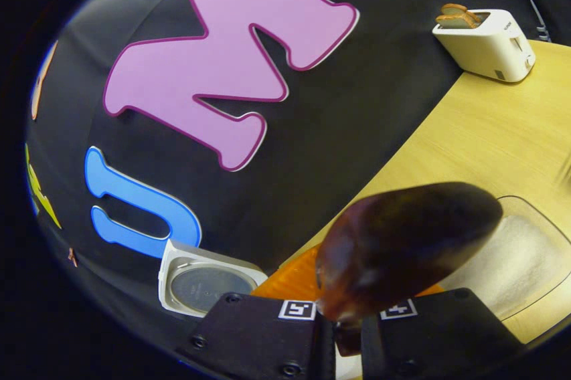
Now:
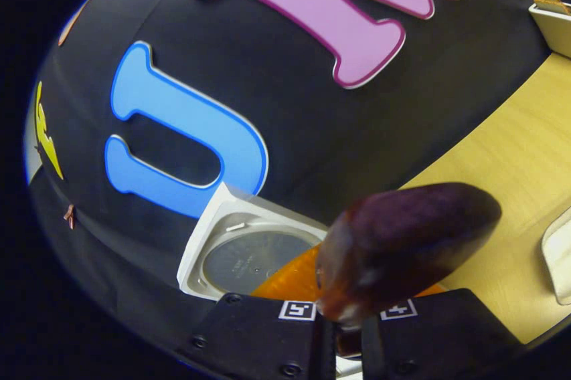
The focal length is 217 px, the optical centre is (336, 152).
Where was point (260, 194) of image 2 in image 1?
[200, 245]
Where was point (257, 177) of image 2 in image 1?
[195, 234]
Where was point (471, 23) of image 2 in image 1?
[341, 83]
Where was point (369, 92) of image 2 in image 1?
[254, 167]
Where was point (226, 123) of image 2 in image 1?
[163, 200]
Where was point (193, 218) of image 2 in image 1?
[159, 259]
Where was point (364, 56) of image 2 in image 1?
[237, 148]
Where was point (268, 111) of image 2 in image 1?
[186, 191]
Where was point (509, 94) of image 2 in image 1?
[414, 129]
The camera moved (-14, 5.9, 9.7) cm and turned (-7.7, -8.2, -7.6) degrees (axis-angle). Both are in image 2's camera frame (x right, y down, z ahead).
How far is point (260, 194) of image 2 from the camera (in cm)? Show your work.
Match in image 1: (200, 245)
Lens distortion: too large to triangulate
Depth by eye ≈ 34.5 cm
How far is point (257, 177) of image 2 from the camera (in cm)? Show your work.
Match in image 1: (195, 234)
Lens distortion: too large to triangulate
Depth by eye ≈ 31.9 cm
